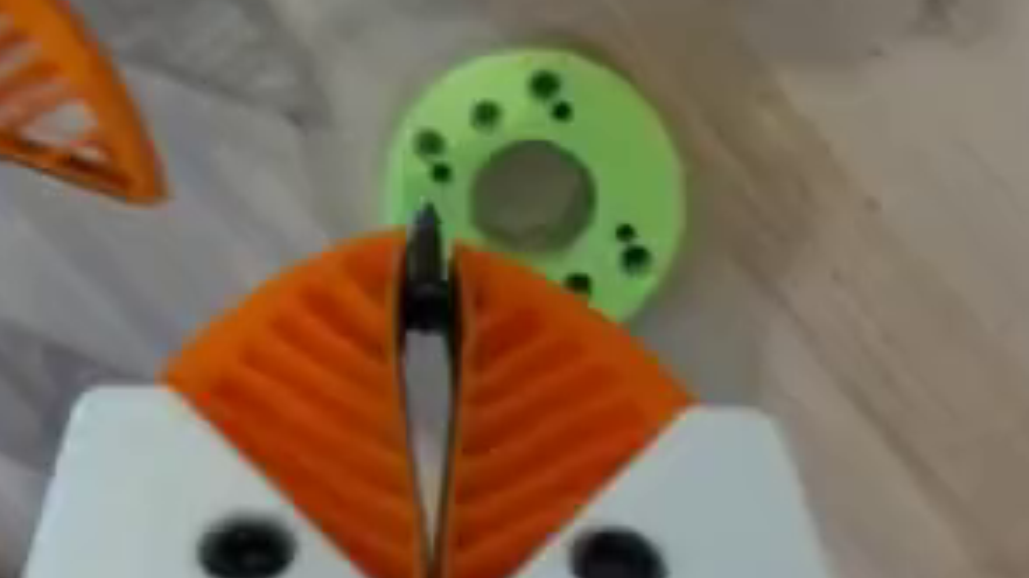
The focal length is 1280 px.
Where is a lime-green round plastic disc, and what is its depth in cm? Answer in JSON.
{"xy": [530, 106], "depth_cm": 37.7}
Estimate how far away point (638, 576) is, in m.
0.12
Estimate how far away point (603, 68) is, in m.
0.37
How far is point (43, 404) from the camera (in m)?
0.43
